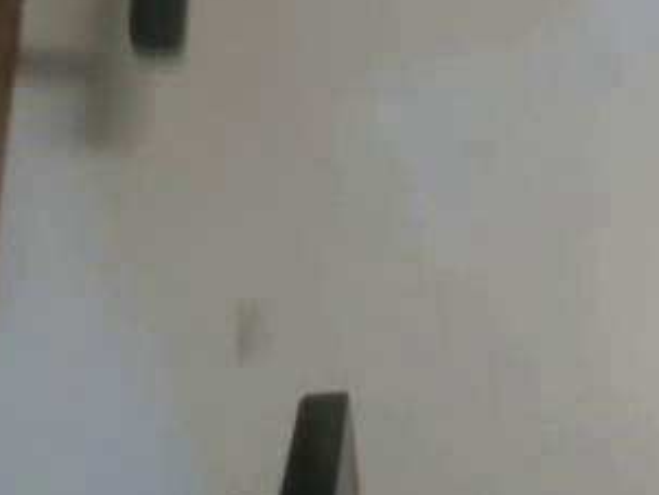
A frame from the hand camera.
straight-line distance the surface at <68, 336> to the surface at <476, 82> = 15.0 centimeters
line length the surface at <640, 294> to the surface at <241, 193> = 12.8 centimeters
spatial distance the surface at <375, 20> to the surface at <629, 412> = 14.9 centimeters
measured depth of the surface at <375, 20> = 43.0 centimeters
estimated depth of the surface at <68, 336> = 40.7 centimeters
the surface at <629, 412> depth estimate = 40.0 centimeters
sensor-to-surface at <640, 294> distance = 40.8 centimeters
